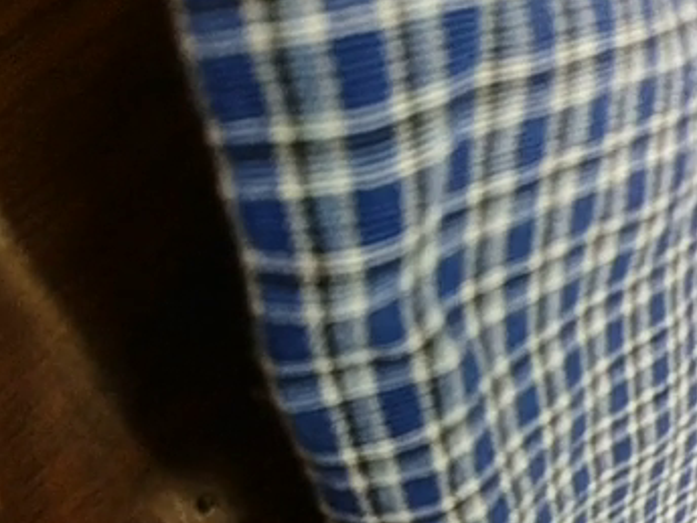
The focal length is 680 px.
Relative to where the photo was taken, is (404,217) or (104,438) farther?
(104,438)

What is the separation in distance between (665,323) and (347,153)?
0.06 meters

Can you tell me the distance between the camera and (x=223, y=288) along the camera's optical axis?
100mm

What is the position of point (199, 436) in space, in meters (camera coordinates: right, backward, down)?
(-0.022, -0.097, 0.025)

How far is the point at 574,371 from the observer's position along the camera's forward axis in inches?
3.52

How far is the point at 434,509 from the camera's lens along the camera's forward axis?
0.08 m

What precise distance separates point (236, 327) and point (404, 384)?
0.04 metres

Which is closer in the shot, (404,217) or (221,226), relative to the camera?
(404,217)

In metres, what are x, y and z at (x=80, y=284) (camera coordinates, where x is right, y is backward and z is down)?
(-0.037, -0.089, 0.003)

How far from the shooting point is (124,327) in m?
0.09

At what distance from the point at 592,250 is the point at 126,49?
7.1 cm

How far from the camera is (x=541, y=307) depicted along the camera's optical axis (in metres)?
0.08

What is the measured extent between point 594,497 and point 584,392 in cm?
1.9

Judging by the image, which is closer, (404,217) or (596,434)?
(404,217)

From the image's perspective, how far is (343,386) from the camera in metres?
0.07

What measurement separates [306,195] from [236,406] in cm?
4.8

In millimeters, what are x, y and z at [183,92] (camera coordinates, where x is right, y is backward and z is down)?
(-25, -97, -25)

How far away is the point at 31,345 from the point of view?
0.09 m

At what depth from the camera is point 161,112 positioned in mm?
95

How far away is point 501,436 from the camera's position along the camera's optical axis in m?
0.08
